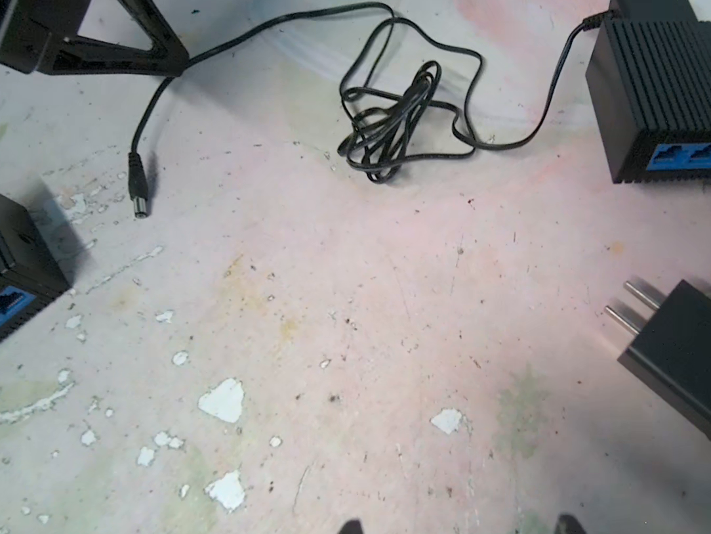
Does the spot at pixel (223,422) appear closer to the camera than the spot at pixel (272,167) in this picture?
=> Yes
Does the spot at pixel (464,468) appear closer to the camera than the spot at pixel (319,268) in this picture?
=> Yes
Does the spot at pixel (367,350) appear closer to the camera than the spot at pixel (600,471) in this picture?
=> No
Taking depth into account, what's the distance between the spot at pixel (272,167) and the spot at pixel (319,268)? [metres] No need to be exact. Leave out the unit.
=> 0.07
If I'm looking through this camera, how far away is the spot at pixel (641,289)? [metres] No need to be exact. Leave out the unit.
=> 0.17
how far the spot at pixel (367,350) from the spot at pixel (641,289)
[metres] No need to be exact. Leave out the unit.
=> 0.13
